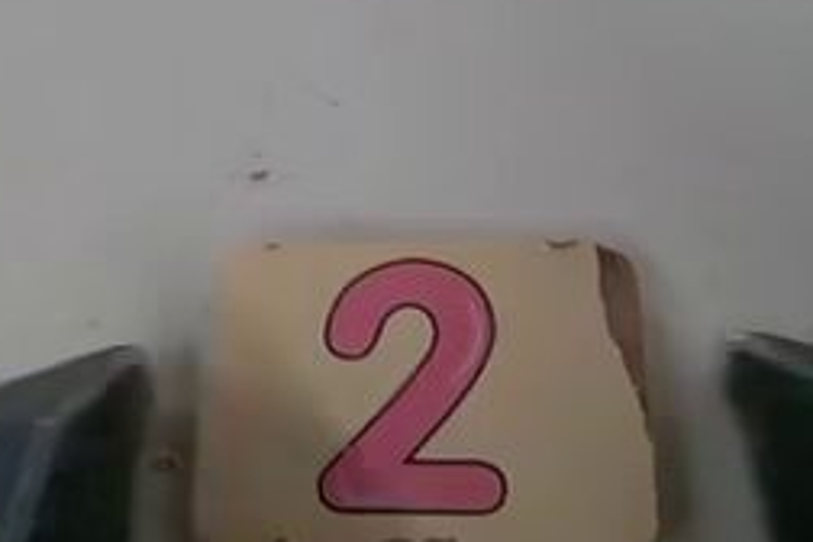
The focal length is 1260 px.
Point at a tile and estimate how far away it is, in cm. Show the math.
Pixel: (417, 401)
Endpoints: (203, 410), (642, 404)
Apparent size = sqrt((642 - 203)^2 + (410 - 404)^2) = 439 px
True size ≈ 3.4 cm
Depth = focal length * true size / apparent size = 1260 * 3.4 / 439 = 9.8 cm
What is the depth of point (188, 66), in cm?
11.6
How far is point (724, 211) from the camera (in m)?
0.105
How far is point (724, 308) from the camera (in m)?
0.102
